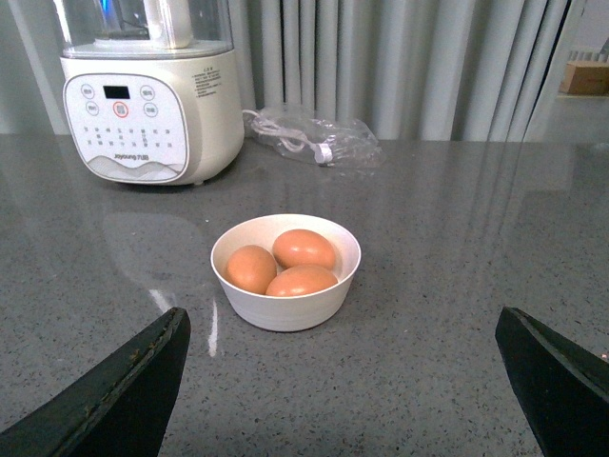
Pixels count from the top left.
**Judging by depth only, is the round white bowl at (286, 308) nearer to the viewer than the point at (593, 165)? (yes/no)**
Yes

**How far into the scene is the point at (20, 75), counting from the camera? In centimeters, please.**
73.0 centimeters

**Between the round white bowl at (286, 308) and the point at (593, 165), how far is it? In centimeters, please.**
60.0 centimeters

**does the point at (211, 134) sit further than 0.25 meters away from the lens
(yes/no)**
Yes

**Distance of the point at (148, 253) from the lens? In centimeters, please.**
38.4 centimeters

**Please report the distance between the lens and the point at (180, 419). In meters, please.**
0.227 meters

